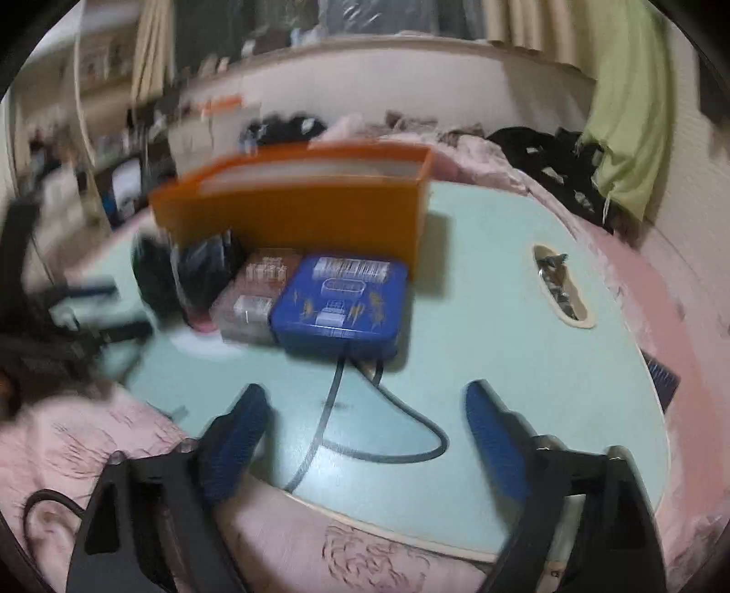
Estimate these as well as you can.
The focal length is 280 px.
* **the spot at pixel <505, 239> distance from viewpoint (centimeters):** 21.8
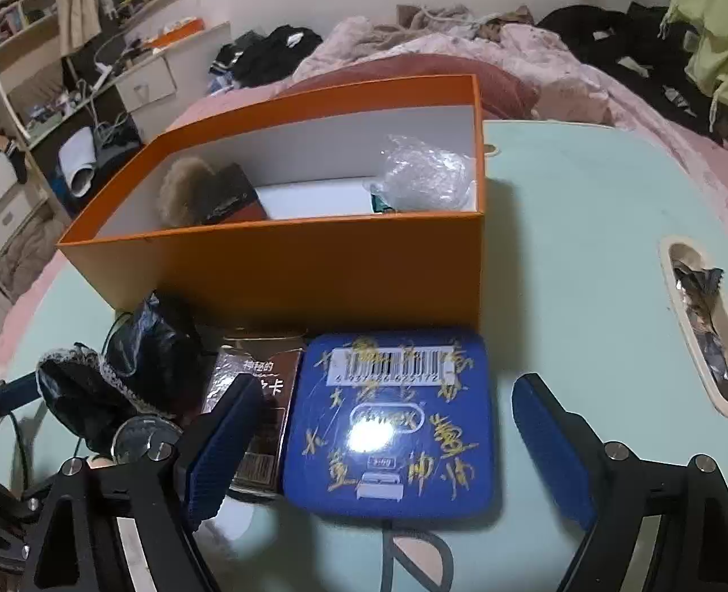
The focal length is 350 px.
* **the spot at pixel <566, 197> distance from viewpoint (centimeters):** 19.8
